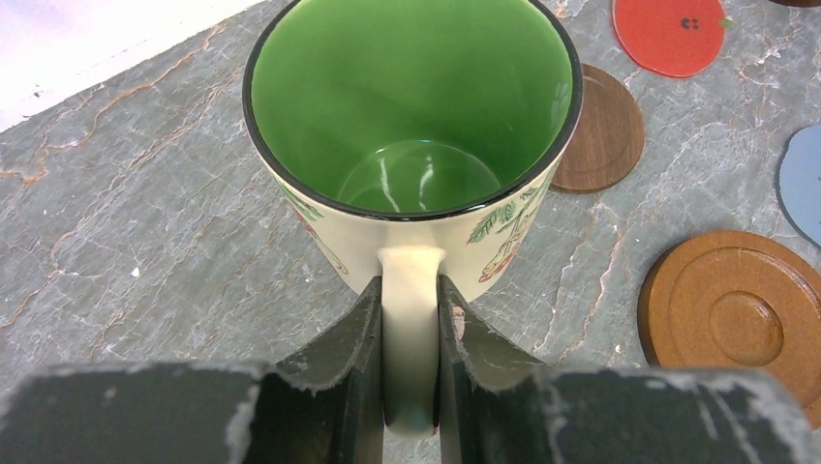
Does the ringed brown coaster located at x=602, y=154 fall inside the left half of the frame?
No

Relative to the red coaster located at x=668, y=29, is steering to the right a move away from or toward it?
Toward

